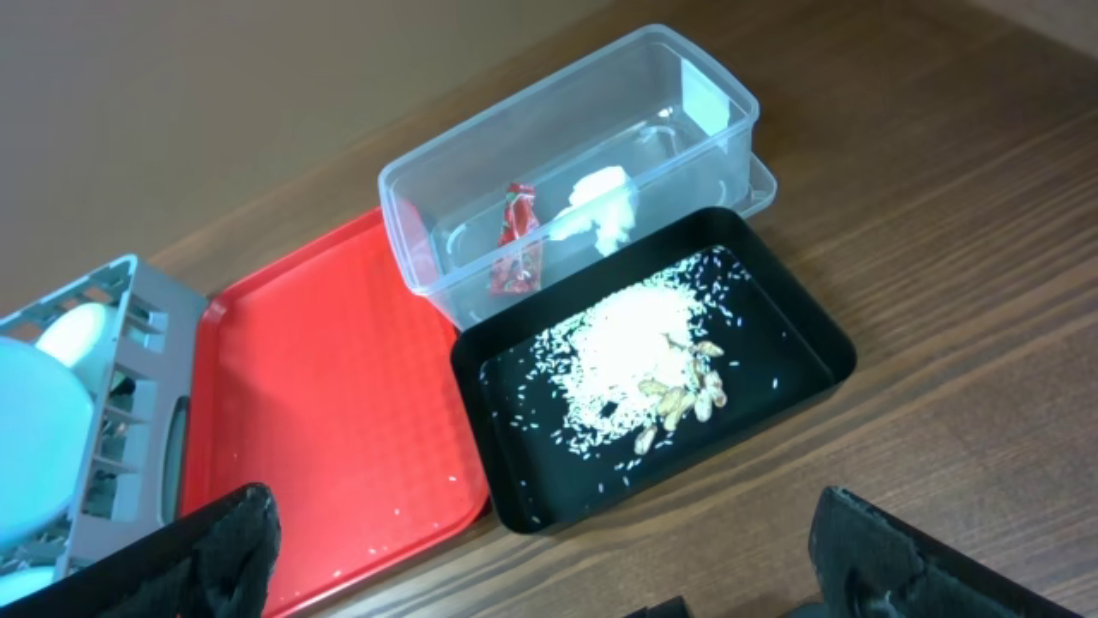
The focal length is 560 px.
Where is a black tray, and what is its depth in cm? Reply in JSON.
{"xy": [786, 361], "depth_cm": 41.3}
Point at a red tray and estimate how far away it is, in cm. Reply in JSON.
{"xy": [330, 419], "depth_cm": 52.5}
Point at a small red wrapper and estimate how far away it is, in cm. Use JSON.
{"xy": [517, 268], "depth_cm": 45.4}
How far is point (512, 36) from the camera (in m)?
0.757
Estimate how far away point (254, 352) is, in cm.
61.0
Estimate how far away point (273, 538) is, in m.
0.096
